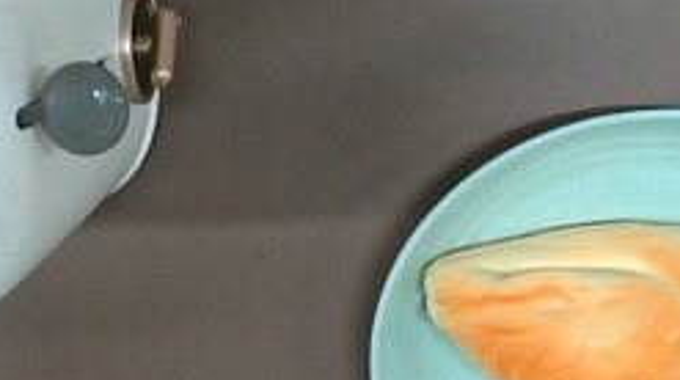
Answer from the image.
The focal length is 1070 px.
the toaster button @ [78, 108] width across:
2.4 centimetres
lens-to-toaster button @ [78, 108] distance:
27.4 centimetres
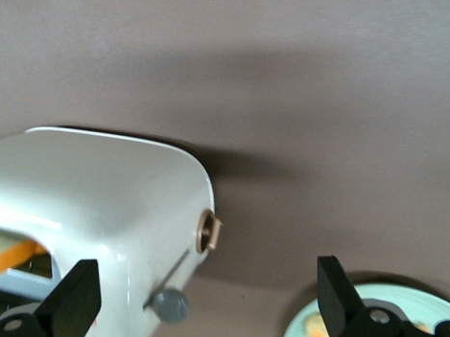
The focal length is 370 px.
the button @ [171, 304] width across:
2.3 centimetres
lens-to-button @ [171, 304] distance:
23.4 centimetres
